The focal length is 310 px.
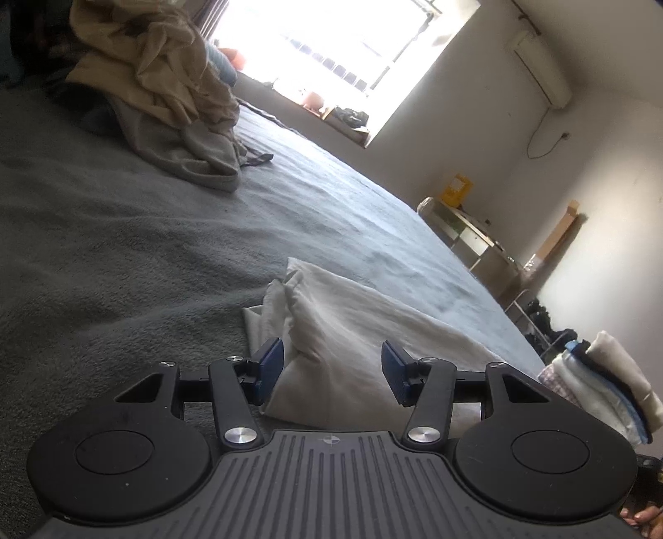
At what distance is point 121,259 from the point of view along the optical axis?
0.168m

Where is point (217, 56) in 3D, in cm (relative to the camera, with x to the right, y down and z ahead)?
(-45.2, -84.8, 93.3)

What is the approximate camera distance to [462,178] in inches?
86.26

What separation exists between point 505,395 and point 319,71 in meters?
2.969

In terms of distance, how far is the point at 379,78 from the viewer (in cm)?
250.7

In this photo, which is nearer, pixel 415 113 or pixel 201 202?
pixel 201 202

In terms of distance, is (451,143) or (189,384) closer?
(189,384)

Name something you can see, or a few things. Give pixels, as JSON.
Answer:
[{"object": "white garment", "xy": [352, 332]}]

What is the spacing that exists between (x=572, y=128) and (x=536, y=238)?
1.139 meters

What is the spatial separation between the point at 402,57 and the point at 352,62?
486 millimetres

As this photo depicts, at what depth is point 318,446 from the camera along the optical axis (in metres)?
0.057

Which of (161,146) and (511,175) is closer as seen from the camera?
(161,146)

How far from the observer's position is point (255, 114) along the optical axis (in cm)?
115.8

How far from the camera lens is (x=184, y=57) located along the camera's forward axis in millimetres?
360

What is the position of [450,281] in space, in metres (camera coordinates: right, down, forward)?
(0.294, 0.021, 0.741)

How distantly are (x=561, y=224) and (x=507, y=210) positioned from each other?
22.66 inches

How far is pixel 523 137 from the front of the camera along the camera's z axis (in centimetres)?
222.3

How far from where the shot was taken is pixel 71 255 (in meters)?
0.140
